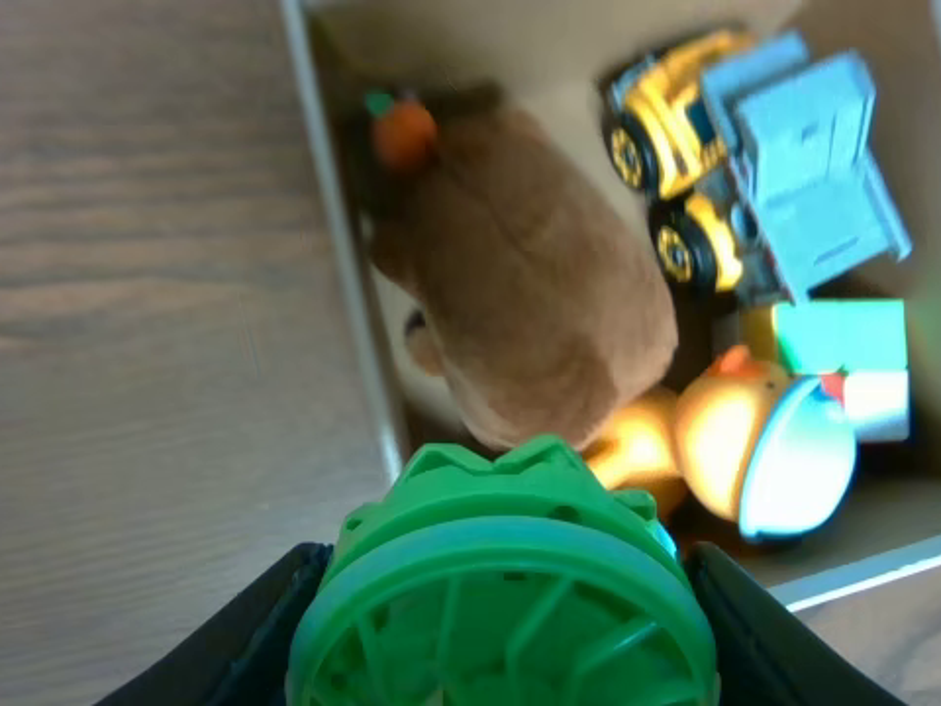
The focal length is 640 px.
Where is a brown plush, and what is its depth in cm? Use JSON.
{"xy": [528, 295], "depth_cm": 16.7}
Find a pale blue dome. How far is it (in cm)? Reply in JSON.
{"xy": [802, 467], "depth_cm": 17.7}
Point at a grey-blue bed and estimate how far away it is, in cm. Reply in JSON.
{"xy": [763, 165], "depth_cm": 19.2}
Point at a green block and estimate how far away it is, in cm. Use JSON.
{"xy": [841, 334], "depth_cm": 21.6}
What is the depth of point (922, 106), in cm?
19.1
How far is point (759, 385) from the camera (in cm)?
18.4
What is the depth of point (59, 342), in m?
0.238
